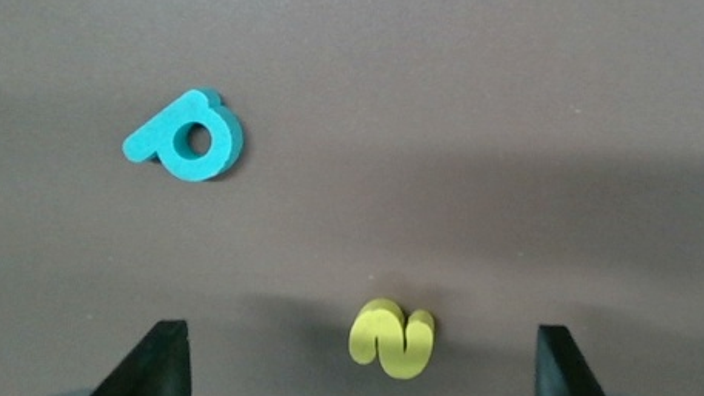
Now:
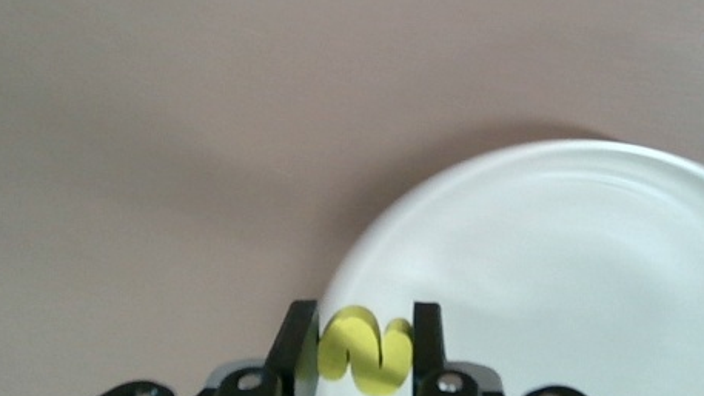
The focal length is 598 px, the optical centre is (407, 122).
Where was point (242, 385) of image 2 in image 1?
on the gripper
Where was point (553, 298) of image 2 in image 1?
out of view
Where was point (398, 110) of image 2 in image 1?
out of view
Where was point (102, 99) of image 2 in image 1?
[650, 209]
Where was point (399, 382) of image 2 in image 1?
moved
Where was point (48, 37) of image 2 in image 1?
[555, 153]
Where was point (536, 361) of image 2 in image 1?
out of view
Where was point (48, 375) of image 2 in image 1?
out of view
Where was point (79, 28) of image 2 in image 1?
[595, 126]
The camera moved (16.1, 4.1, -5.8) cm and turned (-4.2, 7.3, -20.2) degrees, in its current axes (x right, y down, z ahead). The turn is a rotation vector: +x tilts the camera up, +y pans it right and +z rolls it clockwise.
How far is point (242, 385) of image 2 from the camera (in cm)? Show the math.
Same point in image 1: it moves with the camera, so can't triangulate
Estimated depth: about 11.6 cm
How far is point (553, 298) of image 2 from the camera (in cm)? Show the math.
Same point in image 1: out of view, so can't triangulate
Estimated depth: about 24.4 cm
